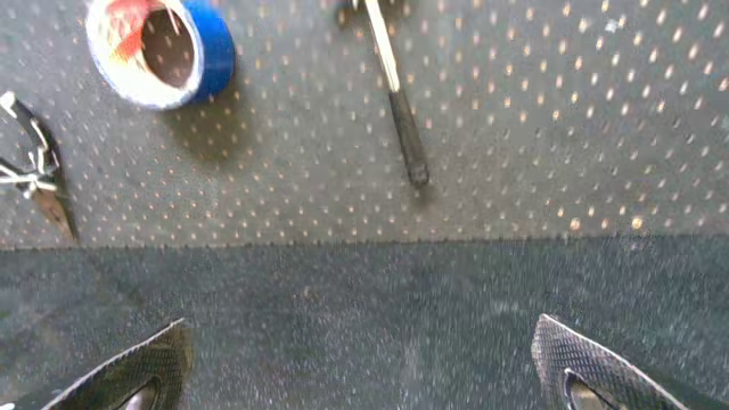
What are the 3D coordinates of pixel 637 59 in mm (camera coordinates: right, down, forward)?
(204, -110, 274)

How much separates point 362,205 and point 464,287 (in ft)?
0.40

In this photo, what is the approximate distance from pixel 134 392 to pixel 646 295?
0.33 meters

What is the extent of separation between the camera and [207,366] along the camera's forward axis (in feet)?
0.91

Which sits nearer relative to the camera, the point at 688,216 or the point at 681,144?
the point at 681,144

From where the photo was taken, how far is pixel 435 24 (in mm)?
284

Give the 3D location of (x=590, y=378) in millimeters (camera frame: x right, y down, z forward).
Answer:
(47, 35, 76)

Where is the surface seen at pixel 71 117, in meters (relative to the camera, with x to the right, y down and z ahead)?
(-0.291, -0.091, 0.370)

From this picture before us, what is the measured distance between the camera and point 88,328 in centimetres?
32.6

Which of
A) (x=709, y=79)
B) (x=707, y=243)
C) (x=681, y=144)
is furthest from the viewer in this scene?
(x=707, y=243)

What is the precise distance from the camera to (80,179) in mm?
401

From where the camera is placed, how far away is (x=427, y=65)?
0.977 feet

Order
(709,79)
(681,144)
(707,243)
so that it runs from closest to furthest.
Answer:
(709,79) → (681,144) → (707,243)

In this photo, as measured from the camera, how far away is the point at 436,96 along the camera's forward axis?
0.31 metres

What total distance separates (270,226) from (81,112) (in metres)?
0.21

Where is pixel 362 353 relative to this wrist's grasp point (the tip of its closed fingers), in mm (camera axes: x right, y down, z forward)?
(0, 74, 170)

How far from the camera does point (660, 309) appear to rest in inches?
10.54

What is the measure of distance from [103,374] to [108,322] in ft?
1.06

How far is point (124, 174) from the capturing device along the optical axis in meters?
0.39

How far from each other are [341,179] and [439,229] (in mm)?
107

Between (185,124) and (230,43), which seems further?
(185,124)

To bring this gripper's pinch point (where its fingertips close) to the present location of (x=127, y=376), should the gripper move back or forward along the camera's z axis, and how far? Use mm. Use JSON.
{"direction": "back", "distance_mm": 28}

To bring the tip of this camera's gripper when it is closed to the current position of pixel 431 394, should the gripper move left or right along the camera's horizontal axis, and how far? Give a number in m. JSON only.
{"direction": "right", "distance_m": 0.043}

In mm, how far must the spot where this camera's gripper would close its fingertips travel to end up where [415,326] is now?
198

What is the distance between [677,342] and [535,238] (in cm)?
13.1

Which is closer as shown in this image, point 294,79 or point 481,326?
point 481,326

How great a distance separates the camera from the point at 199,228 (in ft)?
1.33
